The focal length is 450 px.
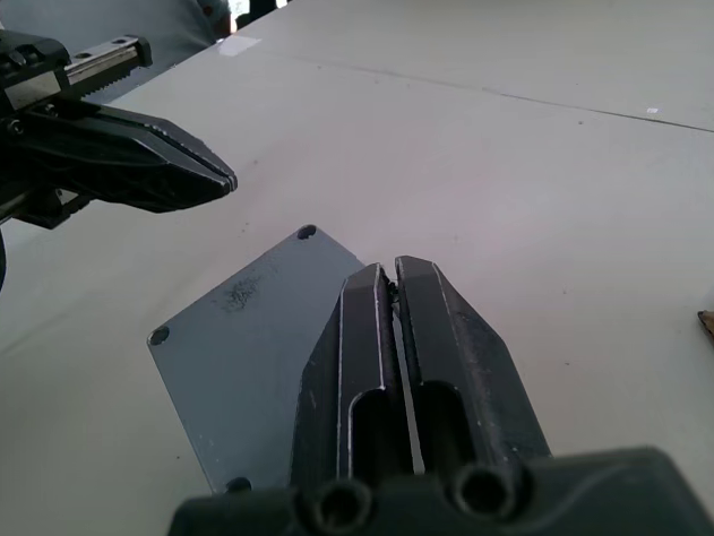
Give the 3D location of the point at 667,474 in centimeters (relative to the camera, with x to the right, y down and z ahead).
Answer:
(3.1, 2.1, 4.4)

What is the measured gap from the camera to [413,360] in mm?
66

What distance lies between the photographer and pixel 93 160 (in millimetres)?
136

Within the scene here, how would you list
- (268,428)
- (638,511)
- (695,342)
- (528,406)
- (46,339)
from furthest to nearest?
(46,339) > (695,342) > (268,428) > (528,406) > (638,511)

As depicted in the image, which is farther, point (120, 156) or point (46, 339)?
point (46, 339)

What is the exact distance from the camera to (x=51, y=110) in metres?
0.144

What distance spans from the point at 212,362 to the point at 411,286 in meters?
0.071

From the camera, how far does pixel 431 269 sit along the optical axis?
8.5 cm

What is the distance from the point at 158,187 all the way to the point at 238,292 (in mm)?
43

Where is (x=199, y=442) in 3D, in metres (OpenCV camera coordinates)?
(-0.038, 0.042, 0.106)

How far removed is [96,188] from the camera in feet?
0.483

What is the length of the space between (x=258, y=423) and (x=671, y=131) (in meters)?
0.281

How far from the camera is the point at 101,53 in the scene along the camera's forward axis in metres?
0.170

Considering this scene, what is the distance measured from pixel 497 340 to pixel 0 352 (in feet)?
0.894

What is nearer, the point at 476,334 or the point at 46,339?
the point at 476,334

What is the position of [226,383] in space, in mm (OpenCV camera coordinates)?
(-35, 31, 117)

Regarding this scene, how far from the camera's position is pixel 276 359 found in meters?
0.121

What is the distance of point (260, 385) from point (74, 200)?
0.373ft

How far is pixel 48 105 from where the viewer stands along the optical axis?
0.472 feet

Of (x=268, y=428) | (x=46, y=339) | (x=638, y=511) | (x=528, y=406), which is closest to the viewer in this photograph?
(x=638, y=511)

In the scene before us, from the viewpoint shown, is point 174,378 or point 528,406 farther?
point 174,378

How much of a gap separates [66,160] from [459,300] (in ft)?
0.430

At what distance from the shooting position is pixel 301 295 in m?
0.136
